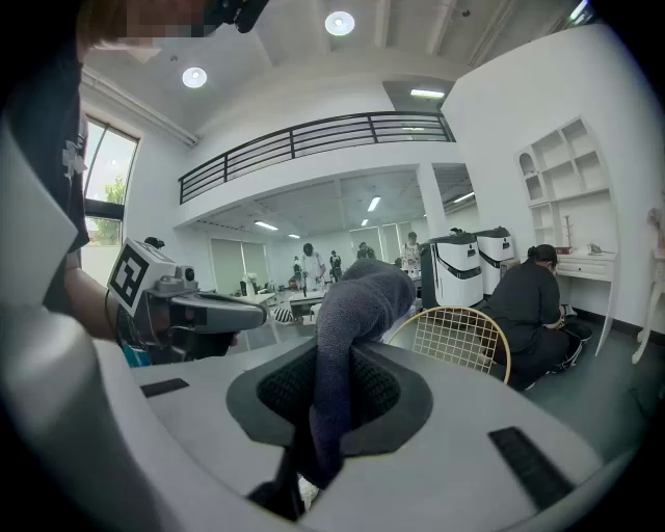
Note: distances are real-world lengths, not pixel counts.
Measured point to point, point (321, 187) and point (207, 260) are 3.9 m apart.
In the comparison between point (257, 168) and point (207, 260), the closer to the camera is point (257, 168).
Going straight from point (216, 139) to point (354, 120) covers 3.1 m.
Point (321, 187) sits 3.2 m from the camera.
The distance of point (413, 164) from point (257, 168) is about 2.8 m.
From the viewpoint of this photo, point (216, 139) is 2.5 m away.
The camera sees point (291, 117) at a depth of 2.4 m.
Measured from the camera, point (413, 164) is 2.2 m away.
